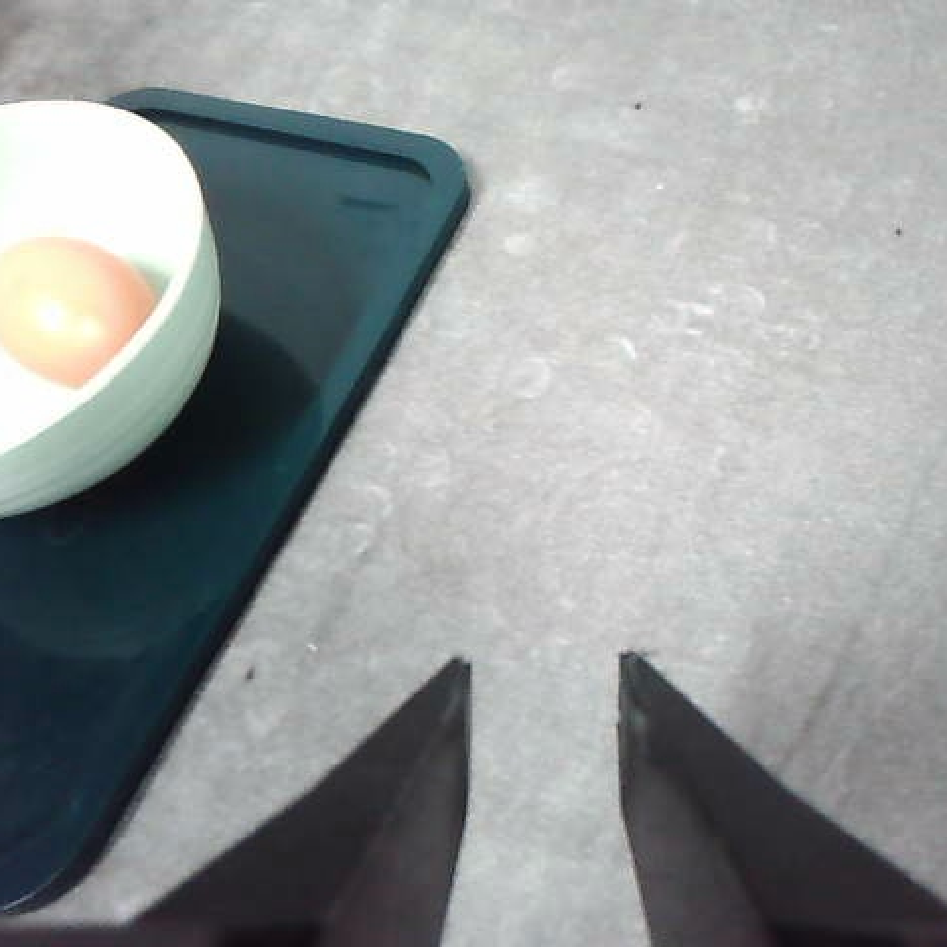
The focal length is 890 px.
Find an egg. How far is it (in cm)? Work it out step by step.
Pixel: (66, 304)
Endpoints: (9, 352), (108, 253)
Size in the image = √((108 - 9)² + (352 - 253)²) = 140 px
Actual size ≈ 3.8 cm
Depth = focal length × actual size / size in the image = 890 × 3.8 / 140 = 24.2 cm
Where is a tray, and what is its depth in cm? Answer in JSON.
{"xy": [62, 630], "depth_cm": 24.3}
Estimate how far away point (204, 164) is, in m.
0.332
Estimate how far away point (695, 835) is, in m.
0.081
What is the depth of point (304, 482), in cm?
25.8
